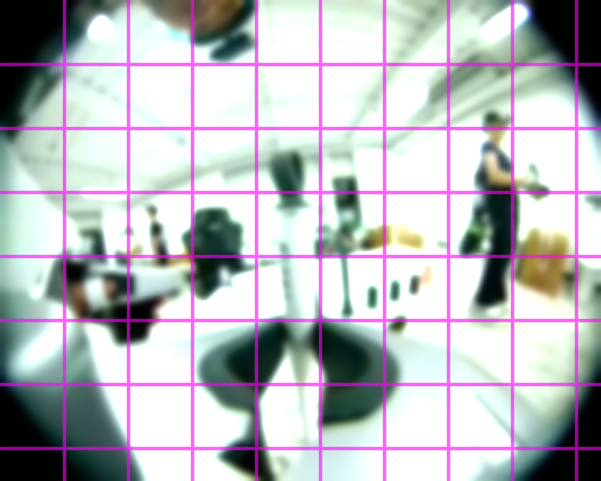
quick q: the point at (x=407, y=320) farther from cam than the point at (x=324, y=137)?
no
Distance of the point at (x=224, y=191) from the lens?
313 centimetres
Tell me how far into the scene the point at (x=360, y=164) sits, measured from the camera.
310 centimetres
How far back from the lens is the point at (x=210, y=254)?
102 centimetres
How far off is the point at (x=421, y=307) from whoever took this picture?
44 centimetres
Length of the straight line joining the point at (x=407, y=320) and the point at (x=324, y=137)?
360 centimetres
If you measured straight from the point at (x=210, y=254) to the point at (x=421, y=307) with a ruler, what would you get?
135 centimetres
